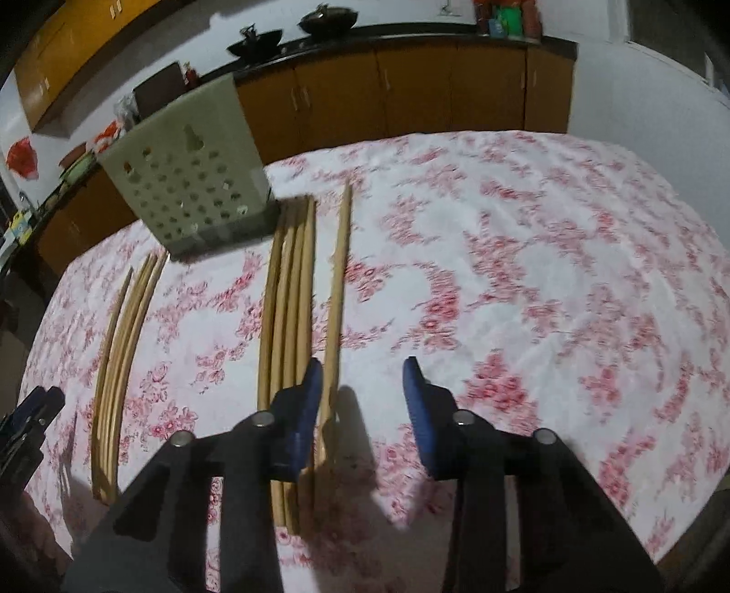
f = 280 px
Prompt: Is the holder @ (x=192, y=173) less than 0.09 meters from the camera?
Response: No

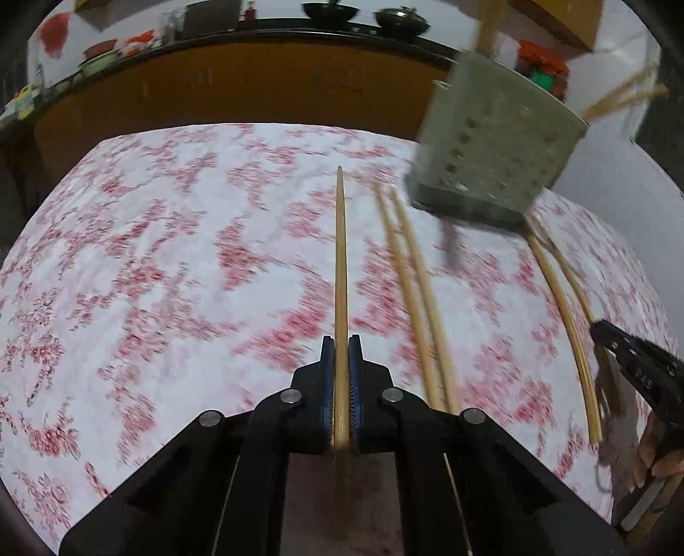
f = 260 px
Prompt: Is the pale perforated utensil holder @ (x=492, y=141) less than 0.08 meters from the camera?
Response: No

